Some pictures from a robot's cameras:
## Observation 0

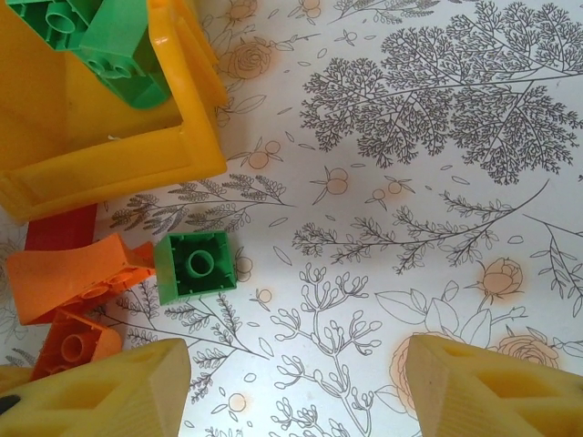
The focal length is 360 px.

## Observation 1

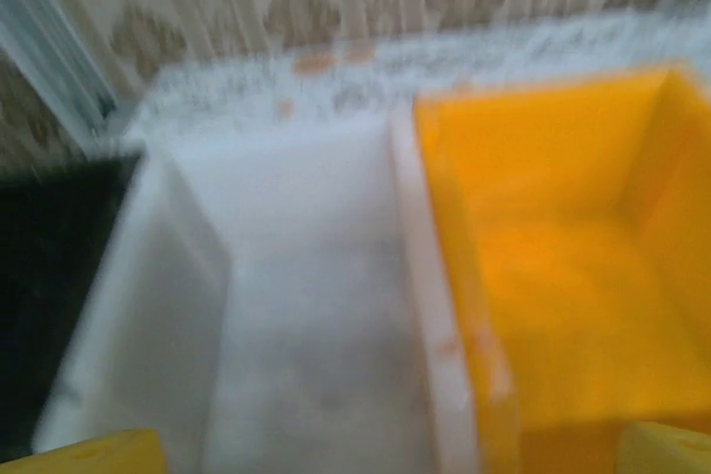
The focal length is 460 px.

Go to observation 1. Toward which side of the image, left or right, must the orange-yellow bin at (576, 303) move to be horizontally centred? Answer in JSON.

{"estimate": "left"}

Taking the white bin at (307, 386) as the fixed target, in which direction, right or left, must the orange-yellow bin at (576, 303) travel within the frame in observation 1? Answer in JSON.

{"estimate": "left"}

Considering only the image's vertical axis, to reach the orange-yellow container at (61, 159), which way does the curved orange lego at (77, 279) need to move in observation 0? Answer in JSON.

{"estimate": "up"}

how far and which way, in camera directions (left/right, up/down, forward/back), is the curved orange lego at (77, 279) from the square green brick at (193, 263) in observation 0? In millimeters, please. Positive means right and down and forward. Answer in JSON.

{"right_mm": -56, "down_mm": 8, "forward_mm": -5}

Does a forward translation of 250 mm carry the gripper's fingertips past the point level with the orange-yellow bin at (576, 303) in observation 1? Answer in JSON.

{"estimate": true}

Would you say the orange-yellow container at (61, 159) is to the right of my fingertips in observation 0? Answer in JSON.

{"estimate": false}

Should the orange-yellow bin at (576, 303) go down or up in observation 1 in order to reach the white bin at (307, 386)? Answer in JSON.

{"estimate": "down"}

